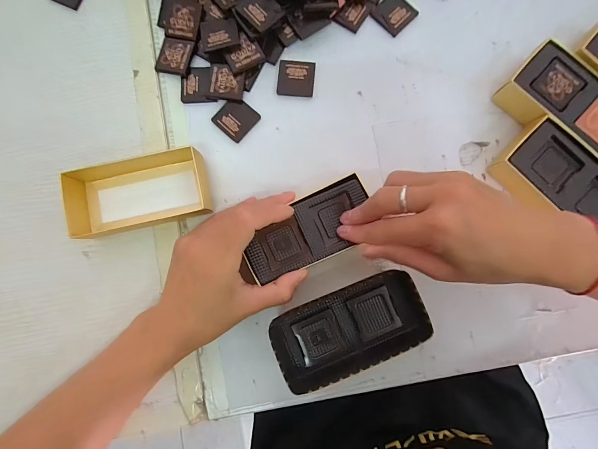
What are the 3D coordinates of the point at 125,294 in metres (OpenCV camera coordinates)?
(-0.158, 0.063, 0.294)

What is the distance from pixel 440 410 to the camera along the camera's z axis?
35.0 cm

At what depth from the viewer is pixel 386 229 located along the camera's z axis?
229 millimetres

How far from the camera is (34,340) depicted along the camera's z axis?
288 millimetres

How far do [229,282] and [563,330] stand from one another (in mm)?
291

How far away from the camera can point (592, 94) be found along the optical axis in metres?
0.27

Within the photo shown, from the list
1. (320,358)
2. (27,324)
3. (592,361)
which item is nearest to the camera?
(320,358)

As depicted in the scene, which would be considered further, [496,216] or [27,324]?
[27,324]

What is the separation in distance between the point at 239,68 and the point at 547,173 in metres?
0.28

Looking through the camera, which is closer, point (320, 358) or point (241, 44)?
point (320, 358)

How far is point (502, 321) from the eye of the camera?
11.17 inches

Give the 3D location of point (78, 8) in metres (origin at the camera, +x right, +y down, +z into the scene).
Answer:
(-0.217, -0.212, 0.319)

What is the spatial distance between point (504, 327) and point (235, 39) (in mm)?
352

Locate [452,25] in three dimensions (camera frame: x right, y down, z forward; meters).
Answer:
(0.149, -0.193, 0.315)

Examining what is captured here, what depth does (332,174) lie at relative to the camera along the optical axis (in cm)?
30.3

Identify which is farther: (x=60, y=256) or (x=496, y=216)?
(x=60, y=256)

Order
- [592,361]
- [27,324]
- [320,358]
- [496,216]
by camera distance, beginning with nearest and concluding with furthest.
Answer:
[496,216] → [320,358] → [27,324] → [592,361]

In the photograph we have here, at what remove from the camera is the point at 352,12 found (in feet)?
1.02

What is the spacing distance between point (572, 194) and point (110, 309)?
411mm

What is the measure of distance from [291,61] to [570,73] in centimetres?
24.0

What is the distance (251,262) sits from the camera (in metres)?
0.26

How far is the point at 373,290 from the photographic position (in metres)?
0.26

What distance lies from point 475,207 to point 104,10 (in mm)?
380
